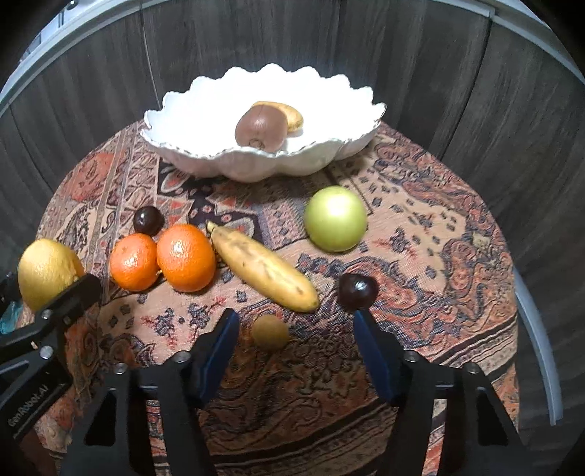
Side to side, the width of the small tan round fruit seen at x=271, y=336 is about 1 in.
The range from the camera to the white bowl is 10 in.
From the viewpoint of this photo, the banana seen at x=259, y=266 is 5 in away.
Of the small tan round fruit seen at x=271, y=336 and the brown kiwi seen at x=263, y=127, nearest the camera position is the small tan round fruit.
